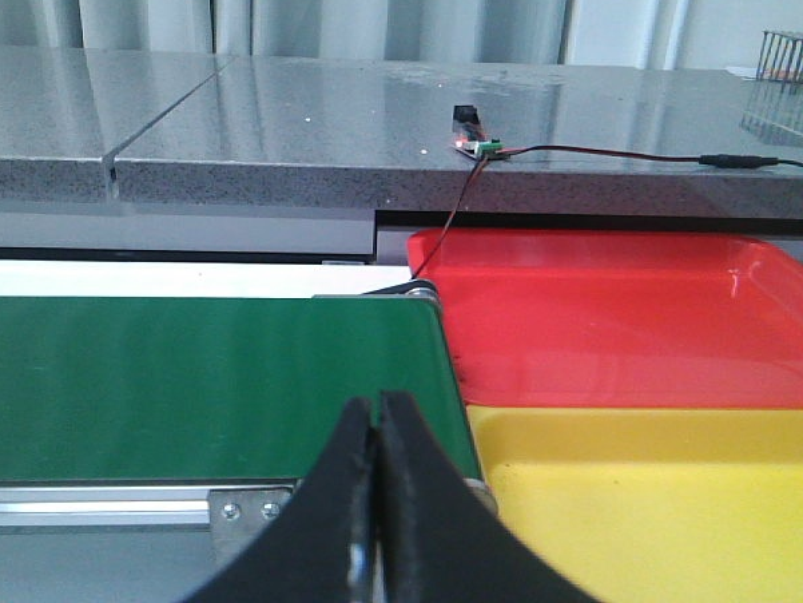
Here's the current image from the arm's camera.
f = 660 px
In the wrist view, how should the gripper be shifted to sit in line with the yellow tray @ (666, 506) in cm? right 14.8, then down 16.6
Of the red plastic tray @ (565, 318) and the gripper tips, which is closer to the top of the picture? the red plastic tray @ (565, 318)
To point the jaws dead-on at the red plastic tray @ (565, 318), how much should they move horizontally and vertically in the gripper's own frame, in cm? right 14.7, then down 15.1
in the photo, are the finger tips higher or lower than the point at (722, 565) higher
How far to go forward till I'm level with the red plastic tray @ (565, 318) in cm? 37.8
